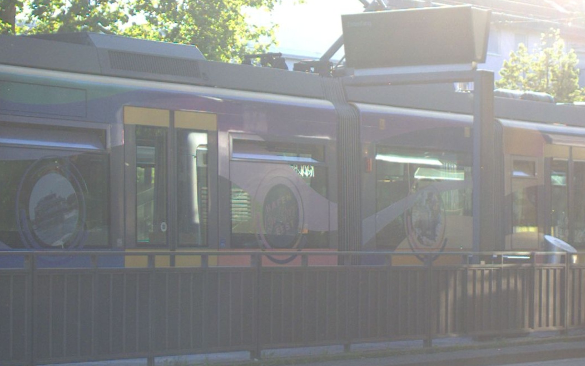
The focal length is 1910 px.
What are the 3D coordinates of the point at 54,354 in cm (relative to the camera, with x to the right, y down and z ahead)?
(-182, 130, 1454)

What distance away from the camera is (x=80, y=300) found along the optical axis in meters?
14.7

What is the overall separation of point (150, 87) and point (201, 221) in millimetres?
1669

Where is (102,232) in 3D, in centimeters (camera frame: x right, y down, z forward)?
(-188, 48, 1882)

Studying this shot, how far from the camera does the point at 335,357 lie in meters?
17.5

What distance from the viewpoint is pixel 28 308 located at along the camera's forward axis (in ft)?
46.9

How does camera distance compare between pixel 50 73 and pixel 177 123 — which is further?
pixel 177 123

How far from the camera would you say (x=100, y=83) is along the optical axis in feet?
62.1

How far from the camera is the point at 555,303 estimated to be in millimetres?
20794

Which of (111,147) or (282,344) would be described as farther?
(111,147)

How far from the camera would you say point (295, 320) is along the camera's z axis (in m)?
17.0

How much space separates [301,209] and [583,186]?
6.90 m

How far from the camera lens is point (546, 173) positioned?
26.1 metres

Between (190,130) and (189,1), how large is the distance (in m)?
19.5

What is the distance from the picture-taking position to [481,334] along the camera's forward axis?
19.5 m

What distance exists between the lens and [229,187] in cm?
2056

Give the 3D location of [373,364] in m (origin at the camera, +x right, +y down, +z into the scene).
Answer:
(0.75, 1.66, 17.64)

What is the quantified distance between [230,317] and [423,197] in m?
7.72

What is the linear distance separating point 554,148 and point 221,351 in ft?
36.9

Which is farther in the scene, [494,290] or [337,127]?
[337,127]

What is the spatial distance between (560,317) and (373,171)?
120 inches

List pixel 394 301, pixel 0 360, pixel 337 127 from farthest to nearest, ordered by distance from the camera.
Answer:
pixel 337 127, pixel 394 301, pixel 0 360

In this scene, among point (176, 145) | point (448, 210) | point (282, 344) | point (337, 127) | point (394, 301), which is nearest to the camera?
point (282, 344)
